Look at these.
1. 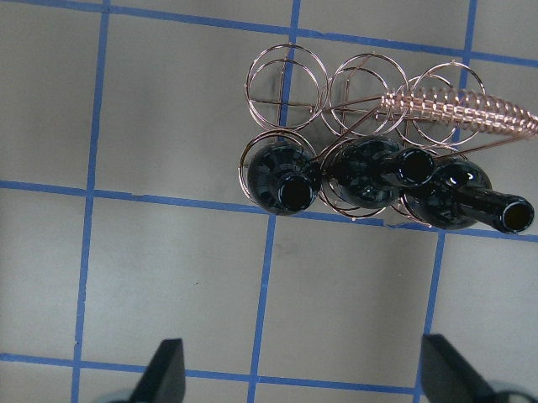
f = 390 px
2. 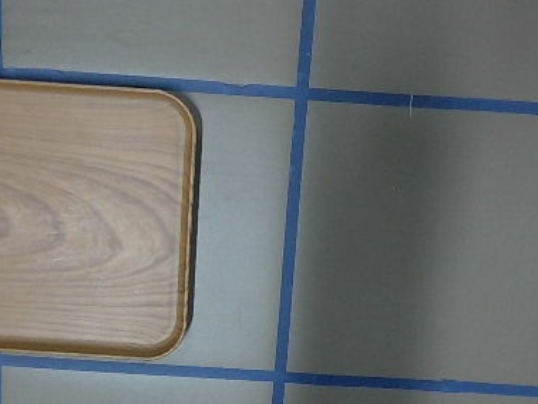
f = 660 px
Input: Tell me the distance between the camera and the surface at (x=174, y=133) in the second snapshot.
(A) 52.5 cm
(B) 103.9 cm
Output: A
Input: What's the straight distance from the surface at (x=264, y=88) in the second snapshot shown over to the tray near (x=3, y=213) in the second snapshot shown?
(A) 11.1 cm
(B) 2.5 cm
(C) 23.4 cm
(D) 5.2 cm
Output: C
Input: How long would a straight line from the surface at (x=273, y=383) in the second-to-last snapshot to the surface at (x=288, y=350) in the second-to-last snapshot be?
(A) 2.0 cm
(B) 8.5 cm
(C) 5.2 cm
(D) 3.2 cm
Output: C
